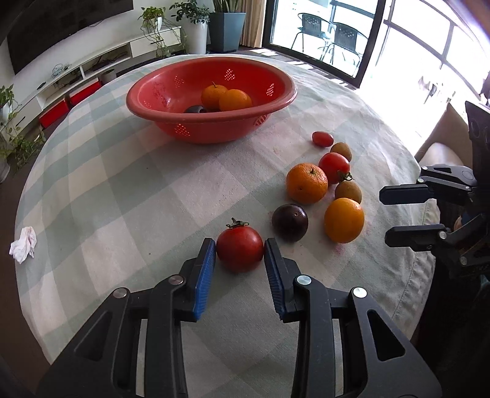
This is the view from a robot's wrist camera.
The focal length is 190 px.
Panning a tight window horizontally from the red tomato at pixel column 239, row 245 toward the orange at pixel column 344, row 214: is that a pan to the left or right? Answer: Right
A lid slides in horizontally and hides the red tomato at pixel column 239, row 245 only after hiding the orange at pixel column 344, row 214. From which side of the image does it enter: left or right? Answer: Right
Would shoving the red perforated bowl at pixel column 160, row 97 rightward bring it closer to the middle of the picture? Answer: Yes
